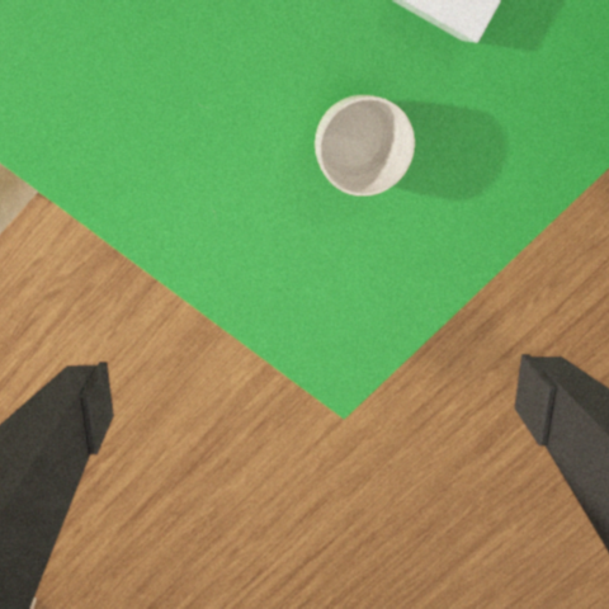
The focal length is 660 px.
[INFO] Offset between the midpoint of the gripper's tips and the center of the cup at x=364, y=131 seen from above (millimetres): 92
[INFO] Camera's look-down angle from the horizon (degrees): 64
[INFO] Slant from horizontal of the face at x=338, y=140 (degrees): 0
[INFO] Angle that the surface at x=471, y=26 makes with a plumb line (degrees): 90
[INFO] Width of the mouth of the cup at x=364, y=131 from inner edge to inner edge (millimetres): 66
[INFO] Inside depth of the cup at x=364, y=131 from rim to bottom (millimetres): 46
